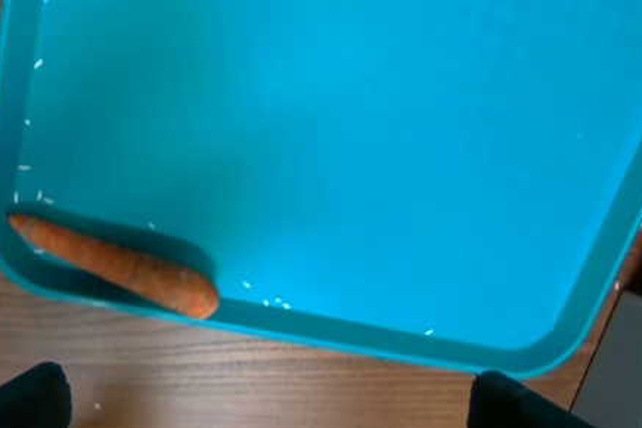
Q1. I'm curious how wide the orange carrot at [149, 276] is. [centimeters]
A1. 2.1 cm

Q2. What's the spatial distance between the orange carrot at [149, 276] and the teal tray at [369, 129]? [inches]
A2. 6.2 in

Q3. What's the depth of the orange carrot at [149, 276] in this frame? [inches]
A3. 10.8 in

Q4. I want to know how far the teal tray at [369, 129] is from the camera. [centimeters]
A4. 29.4 cm

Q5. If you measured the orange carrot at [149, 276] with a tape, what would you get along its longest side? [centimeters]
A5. 12.5 cm

